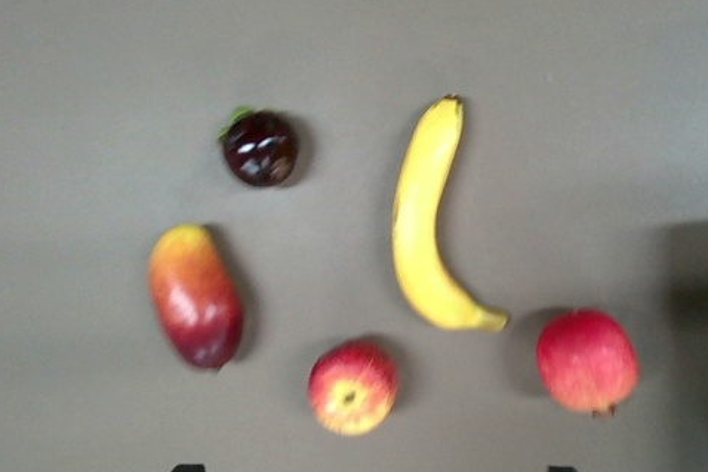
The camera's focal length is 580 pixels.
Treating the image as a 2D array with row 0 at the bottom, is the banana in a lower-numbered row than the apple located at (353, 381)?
no
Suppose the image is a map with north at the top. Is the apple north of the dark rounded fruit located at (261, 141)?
no
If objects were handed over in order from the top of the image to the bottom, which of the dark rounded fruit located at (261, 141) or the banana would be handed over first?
the dark rounded fruit
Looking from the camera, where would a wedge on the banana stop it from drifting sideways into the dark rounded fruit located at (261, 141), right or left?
left
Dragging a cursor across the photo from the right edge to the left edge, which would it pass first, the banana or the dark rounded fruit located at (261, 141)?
the banana
